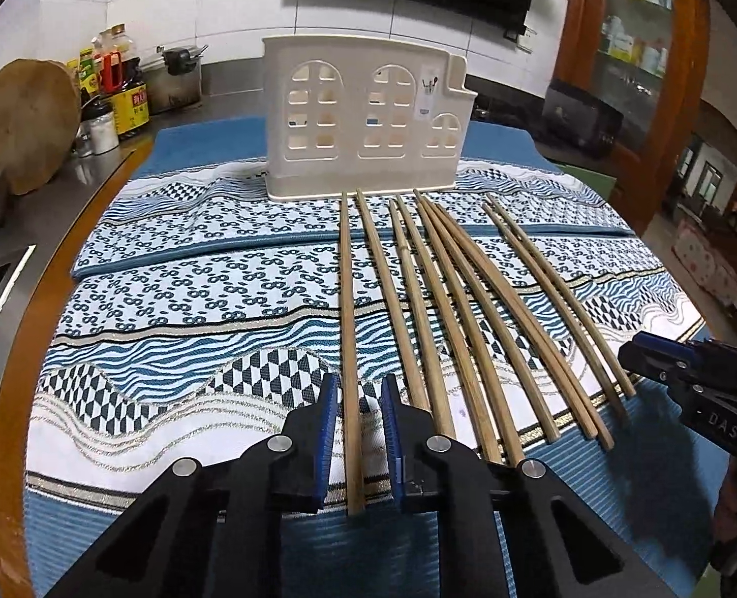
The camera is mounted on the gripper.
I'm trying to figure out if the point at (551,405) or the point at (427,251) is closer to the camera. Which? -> The point at (551,405)
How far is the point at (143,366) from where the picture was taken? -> About 0.135 m
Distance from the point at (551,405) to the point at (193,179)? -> About 0.366 m
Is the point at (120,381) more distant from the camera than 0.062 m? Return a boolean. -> True
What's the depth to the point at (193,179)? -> About 0.276 m
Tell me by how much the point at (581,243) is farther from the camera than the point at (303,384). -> About 0.138 m
